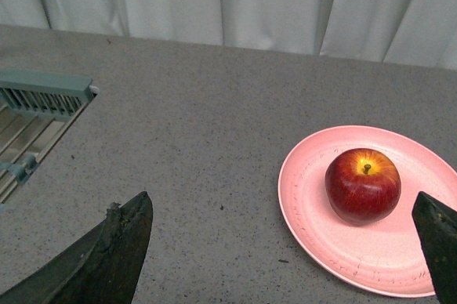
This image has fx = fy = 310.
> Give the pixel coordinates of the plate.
(313,222)
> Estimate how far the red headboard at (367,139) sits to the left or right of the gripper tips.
Not found
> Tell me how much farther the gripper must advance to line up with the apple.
Approximately 0.172 m
